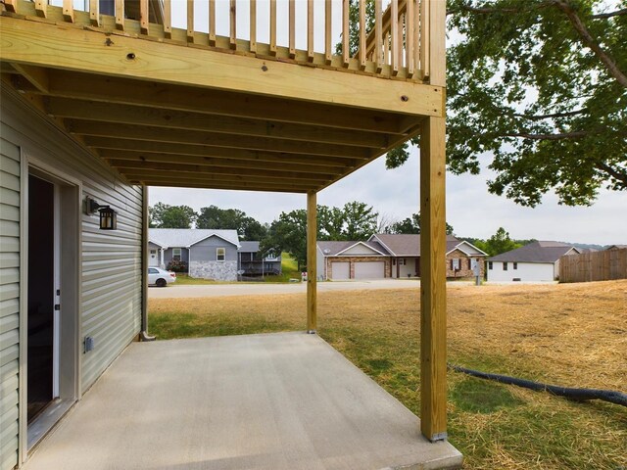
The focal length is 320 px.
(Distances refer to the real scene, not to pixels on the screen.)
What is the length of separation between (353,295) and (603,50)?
934 centimetres

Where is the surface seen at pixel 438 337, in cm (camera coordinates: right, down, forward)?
(91, 75, 238)

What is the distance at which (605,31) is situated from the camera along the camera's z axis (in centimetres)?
629

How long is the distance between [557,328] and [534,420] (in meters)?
4.01

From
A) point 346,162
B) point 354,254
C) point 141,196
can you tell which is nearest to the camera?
point 346,162

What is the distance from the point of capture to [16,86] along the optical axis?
6.84ft

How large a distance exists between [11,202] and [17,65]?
0.84 meters

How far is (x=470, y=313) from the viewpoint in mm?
7695

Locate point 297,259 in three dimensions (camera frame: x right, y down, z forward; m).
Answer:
(-1.56, 2.40, 31.27)

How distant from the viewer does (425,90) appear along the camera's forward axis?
244 cm

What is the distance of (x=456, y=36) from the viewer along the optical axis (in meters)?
8.14

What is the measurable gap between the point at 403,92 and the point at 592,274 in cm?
1832

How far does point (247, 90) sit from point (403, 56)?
1.33 meters

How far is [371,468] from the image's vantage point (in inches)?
83.0

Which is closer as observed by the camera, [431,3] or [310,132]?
[431,3]

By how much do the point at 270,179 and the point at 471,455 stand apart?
12.7 ft

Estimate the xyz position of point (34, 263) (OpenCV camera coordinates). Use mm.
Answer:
(-4299, 446, 5012)

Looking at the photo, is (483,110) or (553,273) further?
(553,273)

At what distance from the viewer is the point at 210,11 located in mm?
1882

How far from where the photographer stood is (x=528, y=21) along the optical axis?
20.8 feet

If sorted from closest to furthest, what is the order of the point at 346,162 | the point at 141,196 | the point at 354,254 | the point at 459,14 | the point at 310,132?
the point at 310,132 < the point at 346,162 < the point at 141,196 < the point at 459,14 < the point at 354,254

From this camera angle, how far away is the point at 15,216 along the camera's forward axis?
2.12 metres

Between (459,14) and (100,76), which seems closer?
(100,76)
